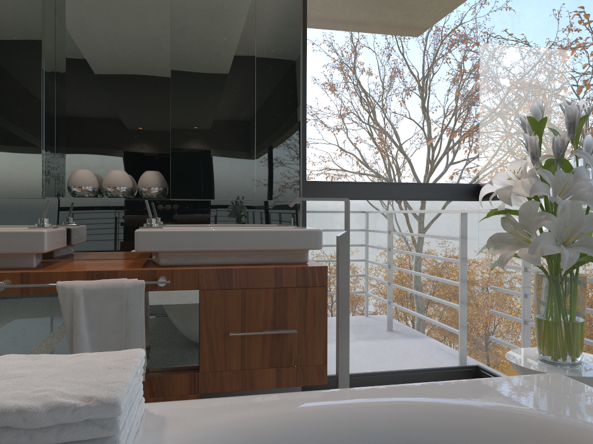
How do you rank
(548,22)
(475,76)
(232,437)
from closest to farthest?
(232,437) < (548,22) < (475,76)

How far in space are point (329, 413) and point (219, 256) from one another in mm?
1102

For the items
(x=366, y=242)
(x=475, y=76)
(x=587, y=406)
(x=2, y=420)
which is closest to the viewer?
(x=2, y=420)

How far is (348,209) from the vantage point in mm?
2285

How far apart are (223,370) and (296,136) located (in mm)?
1162

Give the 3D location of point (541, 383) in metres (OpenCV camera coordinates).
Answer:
(0.60, 0.41, 1.26)

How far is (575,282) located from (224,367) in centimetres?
126

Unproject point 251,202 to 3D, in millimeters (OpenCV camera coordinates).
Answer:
(-216, -69, 2470)

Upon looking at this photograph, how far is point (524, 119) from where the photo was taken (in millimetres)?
1595

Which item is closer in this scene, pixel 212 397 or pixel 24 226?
pixel 24 226

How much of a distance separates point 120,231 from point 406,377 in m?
1.61

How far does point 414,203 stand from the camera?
522 centimetres

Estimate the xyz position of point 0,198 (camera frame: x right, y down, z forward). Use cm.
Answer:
(-128, -8, 222)

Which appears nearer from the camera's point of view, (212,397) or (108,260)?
(108,260)

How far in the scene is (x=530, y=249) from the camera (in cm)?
141

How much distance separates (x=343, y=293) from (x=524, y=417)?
1.25m

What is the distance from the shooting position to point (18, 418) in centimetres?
75

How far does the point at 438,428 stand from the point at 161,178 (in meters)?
1.77

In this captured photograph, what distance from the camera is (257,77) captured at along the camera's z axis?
8.12 feet

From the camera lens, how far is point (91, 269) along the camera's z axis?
191 cm

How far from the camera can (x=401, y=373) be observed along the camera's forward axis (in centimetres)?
267

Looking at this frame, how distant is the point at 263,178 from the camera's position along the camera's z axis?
8.14ft

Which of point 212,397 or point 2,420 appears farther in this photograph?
point 212,397
